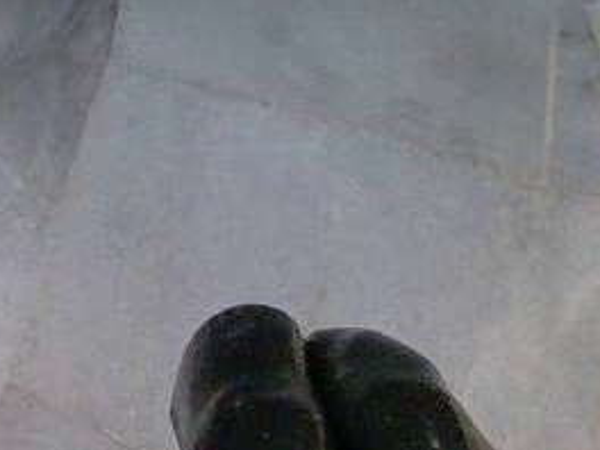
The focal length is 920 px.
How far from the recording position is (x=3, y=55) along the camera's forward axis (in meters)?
0.703

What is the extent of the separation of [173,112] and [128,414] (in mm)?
228

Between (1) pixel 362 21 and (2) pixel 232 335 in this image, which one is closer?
(2) pixel 232 335

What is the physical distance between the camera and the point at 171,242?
674 mm

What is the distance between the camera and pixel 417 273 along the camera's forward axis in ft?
2.218

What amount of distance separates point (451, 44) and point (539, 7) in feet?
0.229

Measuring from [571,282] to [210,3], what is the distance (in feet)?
1.102

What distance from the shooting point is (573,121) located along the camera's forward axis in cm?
70.3

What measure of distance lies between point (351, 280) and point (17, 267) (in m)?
0.246

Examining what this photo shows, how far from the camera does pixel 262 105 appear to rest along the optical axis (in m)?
0.698

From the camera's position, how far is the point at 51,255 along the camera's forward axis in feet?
2.192

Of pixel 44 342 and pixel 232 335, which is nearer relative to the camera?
pixel 232 335

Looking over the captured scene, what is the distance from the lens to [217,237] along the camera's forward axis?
675 millimetres

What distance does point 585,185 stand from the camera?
694 millimetres

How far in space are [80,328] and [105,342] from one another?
21 mm

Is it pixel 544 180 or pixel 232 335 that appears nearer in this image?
pixel 232 335

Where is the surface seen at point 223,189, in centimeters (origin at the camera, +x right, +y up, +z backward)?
(-5.8, 2.5, -68.3)

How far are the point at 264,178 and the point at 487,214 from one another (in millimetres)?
162

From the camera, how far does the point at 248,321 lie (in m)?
0.090

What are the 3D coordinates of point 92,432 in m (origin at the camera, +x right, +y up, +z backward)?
(-0.150, -0.150, -0.640)

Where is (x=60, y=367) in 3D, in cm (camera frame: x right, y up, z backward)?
(-17.5, -10.4, -65.0)
